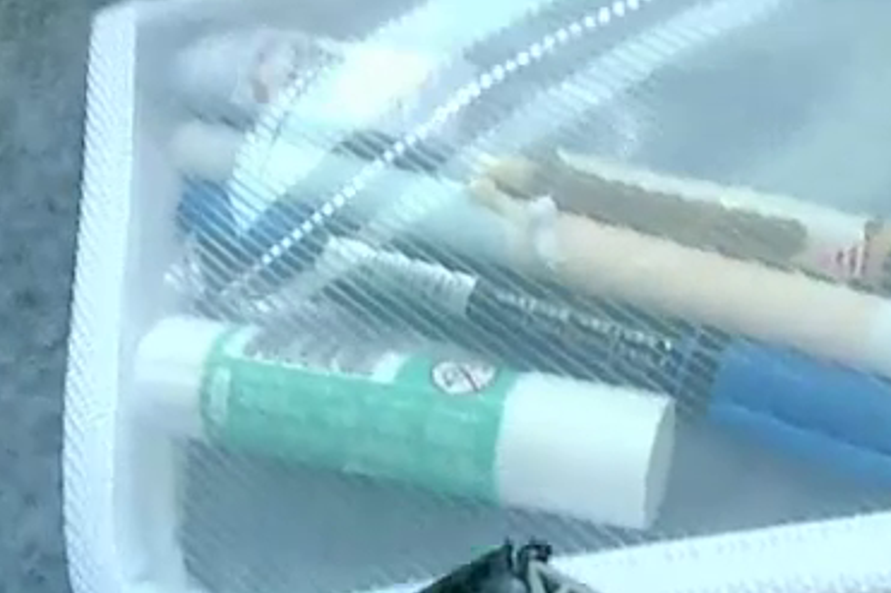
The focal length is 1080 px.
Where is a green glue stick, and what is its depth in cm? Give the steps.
Location: (469, 428)
Edge pixels: (137, 364), (668, 466)
Size in the image = sqrt((668 - 137)^2 + (466 - 364)^2) = 541 px
Physical size ≈ 8.7 cm
Depth = focal length * physical size / size in the image = 1080 * 8.7 / 541 = 17.4 cm
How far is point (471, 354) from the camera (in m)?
0.18
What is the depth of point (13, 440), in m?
0.20
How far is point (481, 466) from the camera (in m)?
0.17
